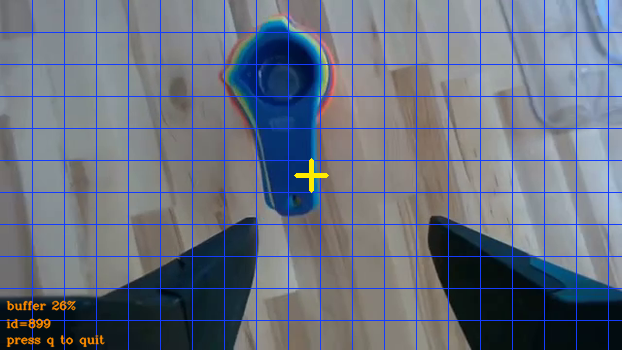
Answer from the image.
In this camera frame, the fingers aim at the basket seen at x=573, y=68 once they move up.
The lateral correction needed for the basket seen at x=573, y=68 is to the right.
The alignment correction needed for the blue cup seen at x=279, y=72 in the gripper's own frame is 0.038 meters left and 0.046 meters up.
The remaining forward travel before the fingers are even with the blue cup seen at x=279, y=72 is 0.147 meters.
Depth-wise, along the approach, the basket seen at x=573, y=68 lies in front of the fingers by 0.224 meters.
